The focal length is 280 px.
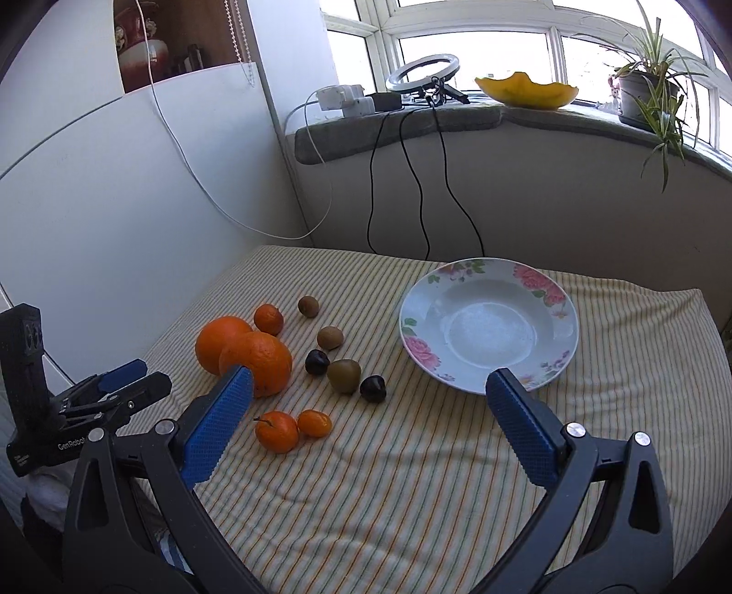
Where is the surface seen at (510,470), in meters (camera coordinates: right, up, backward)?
(0.117, -0.148, -0.173)

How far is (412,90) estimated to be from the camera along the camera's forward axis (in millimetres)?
650

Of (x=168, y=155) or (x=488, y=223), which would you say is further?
(x=488, y=223)

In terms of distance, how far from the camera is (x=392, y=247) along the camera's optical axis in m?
0.617

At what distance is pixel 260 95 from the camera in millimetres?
479

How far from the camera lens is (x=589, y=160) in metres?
0.323

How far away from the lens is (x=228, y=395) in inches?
3.29

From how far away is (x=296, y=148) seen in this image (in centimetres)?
56.6

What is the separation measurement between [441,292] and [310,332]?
0.557 feet

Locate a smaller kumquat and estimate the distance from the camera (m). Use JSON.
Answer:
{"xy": [314, 423], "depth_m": 0.232}

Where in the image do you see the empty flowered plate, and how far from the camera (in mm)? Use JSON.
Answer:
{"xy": [488, 321], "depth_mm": 297}

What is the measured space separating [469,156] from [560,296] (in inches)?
11.56

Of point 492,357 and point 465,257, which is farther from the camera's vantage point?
point 465,257

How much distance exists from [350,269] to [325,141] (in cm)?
29.8

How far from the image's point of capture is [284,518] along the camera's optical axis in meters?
0.174

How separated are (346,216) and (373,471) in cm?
53.1

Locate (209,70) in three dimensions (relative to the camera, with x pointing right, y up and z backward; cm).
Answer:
(-30.2, 41.8, -35.2)

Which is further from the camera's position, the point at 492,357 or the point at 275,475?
the point at 492,357

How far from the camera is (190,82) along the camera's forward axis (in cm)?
32.9
